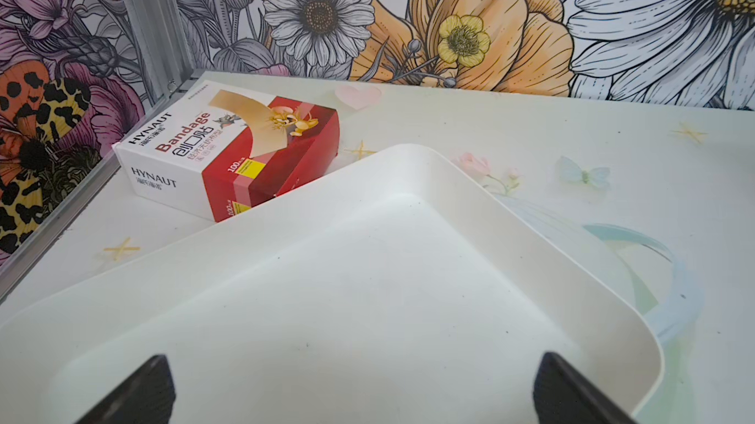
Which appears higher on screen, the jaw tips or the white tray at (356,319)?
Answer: In the image, the white tray at (356,319) appears higher than the jaw tips.
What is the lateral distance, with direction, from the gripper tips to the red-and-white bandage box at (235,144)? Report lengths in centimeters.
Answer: 9 cm to the left to line up with the red-and-white bandage box at (235,144).
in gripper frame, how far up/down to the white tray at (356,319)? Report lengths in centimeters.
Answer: For the arm to point straight at the white tray at (356,319), its up/down shift in the tool frame is 8 cm down.
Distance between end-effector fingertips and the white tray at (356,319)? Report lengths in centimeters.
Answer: 12 cm.
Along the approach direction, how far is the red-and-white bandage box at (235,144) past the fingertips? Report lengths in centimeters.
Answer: Close to 18 cm.
